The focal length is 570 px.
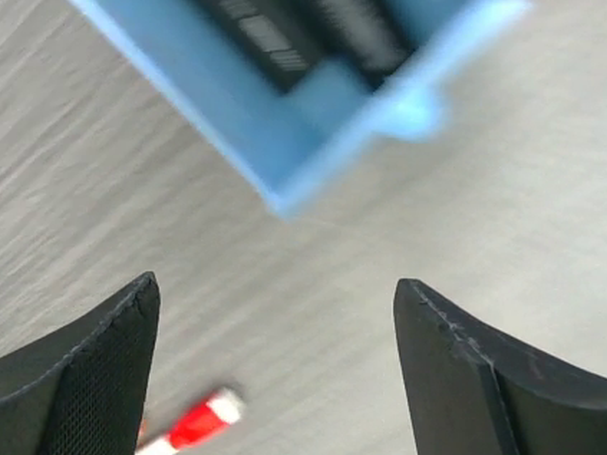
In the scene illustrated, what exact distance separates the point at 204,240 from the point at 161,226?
0.79 inches

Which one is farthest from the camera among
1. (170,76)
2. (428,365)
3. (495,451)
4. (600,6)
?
(600,6)

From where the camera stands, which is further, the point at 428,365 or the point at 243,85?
the point at 243,85

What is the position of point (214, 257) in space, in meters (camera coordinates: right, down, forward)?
(-0.038, 0.013, 0.238)

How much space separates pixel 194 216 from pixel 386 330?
0.302 ft

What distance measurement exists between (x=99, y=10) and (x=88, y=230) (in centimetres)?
12.1

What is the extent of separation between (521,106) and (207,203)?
4.91 inches

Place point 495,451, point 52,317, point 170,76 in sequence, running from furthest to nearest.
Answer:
1. point 52,317
2. point 170,76
3. point 495,451

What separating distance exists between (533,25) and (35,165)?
8.15 inches

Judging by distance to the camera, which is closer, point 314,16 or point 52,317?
point 314,16

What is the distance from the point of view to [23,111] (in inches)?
9.36

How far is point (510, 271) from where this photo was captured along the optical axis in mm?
212

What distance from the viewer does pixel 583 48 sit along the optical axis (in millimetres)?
185

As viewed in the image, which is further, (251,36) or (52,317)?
(52,317)

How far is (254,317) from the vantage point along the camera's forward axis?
0.24m

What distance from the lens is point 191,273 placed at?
0.24m

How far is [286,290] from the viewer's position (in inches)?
9.26

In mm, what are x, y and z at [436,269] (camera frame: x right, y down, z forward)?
(51, 16, 218)

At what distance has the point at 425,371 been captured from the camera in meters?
0.12

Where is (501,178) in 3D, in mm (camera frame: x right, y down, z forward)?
(71, -18, 203)

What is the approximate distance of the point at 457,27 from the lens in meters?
0.13

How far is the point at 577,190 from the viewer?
198mm

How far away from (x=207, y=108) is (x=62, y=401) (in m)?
0.10
